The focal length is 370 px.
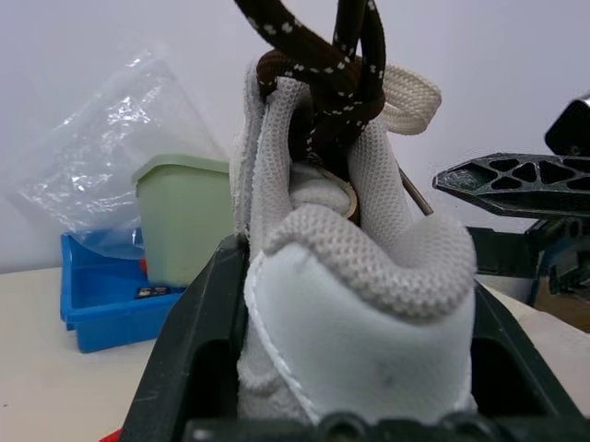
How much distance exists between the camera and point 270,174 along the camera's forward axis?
0.069m

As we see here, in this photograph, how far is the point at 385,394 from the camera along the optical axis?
0.065 metres

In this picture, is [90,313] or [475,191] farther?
[90,313]

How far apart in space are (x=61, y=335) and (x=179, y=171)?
0.771 ft

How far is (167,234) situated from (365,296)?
0.396 metres

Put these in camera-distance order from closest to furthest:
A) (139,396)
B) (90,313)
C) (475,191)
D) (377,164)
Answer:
1. (139,396)
2. (377,164)
3. (475,191)
4. (90,313)

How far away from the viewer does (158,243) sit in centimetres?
43.6

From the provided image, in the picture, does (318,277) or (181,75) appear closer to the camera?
(318,277)

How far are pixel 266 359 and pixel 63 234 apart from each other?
0.576 meters

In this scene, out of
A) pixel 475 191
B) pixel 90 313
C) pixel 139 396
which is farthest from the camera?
pixel 90 313

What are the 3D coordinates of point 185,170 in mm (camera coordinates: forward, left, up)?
(440, 131, 62)

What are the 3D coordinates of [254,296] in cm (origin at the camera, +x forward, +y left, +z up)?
(6.4, 0.7, -1.3)

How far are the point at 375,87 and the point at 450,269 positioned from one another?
37 mm

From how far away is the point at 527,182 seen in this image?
0.128m

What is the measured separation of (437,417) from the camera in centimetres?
6.5

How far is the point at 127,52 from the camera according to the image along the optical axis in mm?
537

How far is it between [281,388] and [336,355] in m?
0.011

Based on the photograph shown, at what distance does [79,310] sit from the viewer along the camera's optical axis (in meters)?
0.372

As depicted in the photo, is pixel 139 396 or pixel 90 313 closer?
pixel 139 396

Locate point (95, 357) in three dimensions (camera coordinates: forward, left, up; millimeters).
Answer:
(391, 217, -149)

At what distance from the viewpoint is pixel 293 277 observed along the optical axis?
0.062m

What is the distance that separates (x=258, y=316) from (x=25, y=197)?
578mm

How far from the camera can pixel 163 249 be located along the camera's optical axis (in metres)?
0.424
